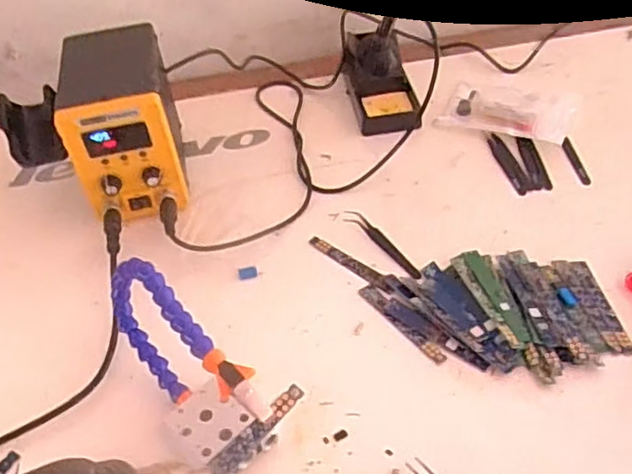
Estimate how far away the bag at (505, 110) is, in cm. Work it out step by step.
Opposite edges: (448, 101), (574, 121)
Physical size across the line of sight ~ 14.8 cm
Size in the image = sqrt((574 - 448)**2 + (121 - 101)**2) = 128 px
Focal length ~ 630 px
Depth = focal length * physical size / size in the image = 630 * 14.8 / 128 = 72.8 cm
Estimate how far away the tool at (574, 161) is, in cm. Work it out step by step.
Opposite edges: (564, 139), (589, 185)
Physical size across the line of sight ~ 5.5 cm
Size in the image = sqrt((589 - 564)**2 + (185 - 139)**2) = 52 px
Depth = focal length * physical size / size in the image = 630 * 5.5 / 52 = 66.6 cm
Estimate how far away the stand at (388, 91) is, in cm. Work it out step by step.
Opposite edges: (360, 33), (394, 133)
Physical size across the line of sight ~ 12.4 cm
Size in the image = sqrt((394 - 360)**2 + (133 - 33)**2) = 106 px
Depth = focal length * physical size / size in the image = 630 * 12.4 / 106 = 73.7 cm
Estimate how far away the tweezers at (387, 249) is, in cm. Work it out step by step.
Opposite edges: (345, 211), (421, 277)
Physical size across the line of sight ~ 9.6 cm
Size in the image = sqrt((421 - 345)**2 + (277 - 211)**2) = 101 px
Depth = focal length * physical size / size in the image = 630 * 9.6 / 101 = 59.9 cm
